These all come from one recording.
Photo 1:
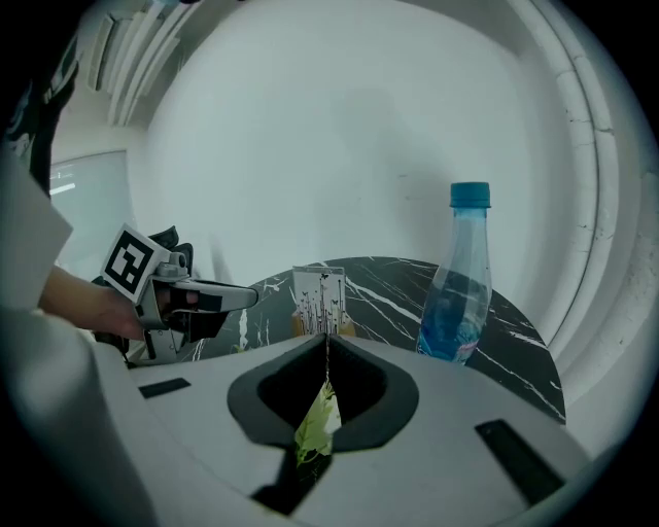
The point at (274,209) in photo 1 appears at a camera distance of 68.2 cm.
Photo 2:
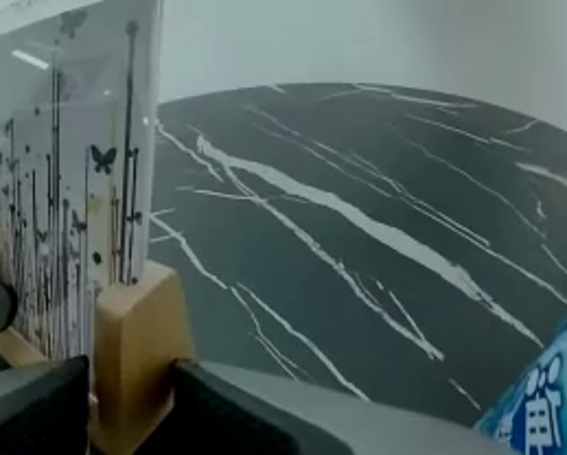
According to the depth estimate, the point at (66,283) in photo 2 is 9.6 cm from the camera.
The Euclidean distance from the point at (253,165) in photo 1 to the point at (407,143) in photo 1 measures 66.5 cm.
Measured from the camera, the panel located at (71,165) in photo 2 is 8.8 cm away.
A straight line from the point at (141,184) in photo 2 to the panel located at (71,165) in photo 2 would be 2.7 cm long.
